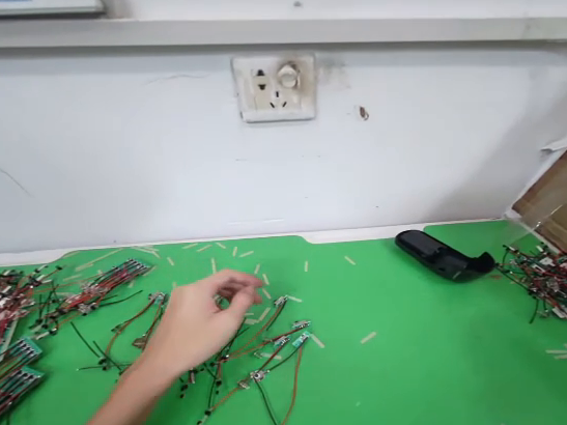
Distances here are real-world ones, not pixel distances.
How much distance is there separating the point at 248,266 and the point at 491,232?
15.30 inches

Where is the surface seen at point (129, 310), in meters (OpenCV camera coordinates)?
(-0.186, 0.157, 0.395)

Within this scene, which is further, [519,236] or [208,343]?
[519,236]

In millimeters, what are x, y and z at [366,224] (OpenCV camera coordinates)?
(142, 29, 552)

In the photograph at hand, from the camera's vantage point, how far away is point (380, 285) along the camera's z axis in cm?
40.9

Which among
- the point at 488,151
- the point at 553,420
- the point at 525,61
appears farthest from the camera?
the point at 488,151

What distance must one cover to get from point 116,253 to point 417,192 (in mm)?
476

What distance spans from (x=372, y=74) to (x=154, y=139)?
270 mm

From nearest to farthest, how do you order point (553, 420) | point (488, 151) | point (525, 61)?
point (553, 420) < point (525, 61) < point (488, 151)

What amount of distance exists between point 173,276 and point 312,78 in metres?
0.362

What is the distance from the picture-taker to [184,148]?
42.8 centimetres

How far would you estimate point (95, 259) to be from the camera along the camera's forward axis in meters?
0.484

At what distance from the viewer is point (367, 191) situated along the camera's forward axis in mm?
504

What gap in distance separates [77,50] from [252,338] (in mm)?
410

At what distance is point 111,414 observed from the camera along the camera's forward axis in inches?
8.95

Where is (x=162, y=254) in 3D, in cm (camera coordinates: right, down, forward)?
(-17.6, 8.4, 48.6)

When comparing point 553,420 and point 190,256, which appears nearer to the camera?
point 553,420

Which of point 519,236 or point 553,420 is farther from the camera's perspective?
point 519,236

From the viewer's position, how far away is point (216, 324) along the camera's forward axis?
0.272m

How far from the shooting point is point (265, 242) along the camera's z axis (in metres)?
0.502

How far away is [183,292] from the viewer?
0.940ft

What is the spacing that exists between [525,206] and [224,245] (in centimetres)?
49.5

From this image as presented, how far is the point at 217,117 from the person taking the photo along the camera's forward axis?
1.310 feet
